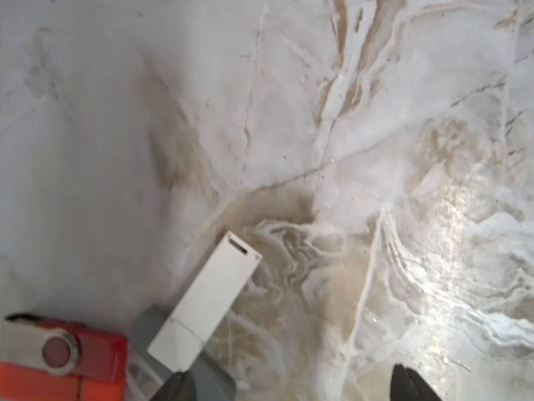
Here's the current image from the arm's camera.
In order to align with the red swivel drive at (65, 350), should the arm translate left or right? Format: JSON Answer: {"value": "left"}
How far to the left or right of where the gripper is pointing is the white drive at (203, 301)? Answer in cm. Format: JSON Use signs: + is right. Answer: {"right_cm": -3.8}
Robot, how far forward along the approach axis is the red swivel drive at (65, 350) from your fingertips? Answer in cm. Format: JSON Answer: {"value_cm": 3.4}
Tell me whether the jaws would still fall short of the white drive at (203, 301) once pushed 7 centimetres along their axis. Format: JSON Answer: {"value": false}
